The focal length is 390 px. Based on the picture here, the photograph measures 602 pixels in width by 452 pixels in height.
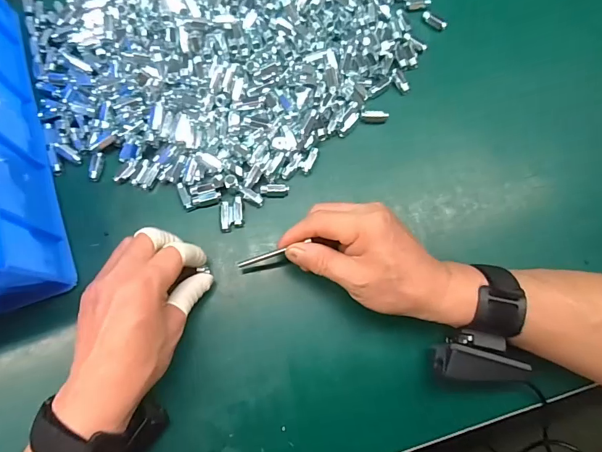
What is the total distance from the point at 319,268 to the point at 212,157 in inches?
5.88

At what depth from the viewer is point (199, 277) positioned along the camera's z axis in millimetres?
337

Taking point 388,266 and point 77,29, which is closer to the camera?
point 388,266

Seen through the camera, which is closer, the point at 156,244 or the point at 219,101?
the point at 156,244

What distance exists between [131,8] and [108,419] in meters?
0.374

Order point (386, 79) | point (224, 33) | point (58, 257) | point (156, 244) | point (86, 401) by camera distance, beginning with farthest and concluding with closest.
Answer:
point (386, 79) → point (224, 33) → point (58, 257) → point (156, 244) → point (86, 401)

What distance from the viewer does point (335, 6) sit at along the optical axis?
0.408 metres

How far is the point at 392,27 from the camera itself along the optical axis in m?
0.436

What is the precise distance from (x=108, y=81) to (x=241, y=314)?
268 millimetres

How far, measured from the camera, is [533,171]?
0.422m

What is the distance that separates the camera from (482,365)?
32.9 centimetres

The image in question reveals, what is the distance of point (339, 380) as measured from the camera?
0.353 meters

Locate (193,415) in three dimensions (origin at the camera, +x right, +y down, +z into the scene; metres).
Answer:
(-0.093, 0.162, 0.334)

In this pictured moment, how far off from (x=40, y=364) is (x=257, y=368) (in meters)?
0.193

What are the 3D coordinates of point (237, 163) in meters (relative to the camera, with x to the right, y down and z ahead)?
(-0.063, -0.060, 0.380)

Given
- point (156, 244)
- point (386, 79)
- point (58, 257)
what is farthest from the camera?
point (386, 79)

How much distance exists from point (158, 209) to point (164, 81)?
0.407 ft

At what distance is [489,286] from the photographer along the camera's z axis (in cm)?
31.9

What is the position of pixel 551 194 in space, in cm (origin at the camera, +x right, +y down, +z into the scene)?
(24.4, -3.1, 40.9)

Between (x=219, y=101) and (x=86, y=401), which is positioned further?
(x=219, y=101)

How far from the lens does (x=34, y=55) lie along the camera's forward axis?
15.61 inches

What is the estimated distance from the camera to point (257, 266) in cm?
37.0

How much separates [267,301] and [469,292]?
168mm
